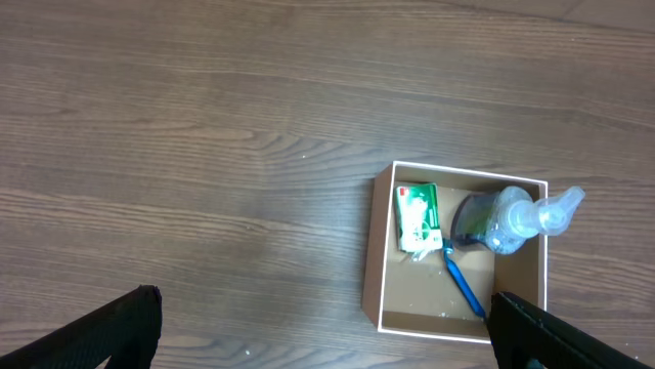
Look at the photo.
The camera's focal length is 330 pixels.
left or right to line up w/ the blue pen located at (463, 285)?

right

what's the forward distance to the blue pen located at (463, 285) from the fingertips along the gripper's axis
Answer in mm.

276mm

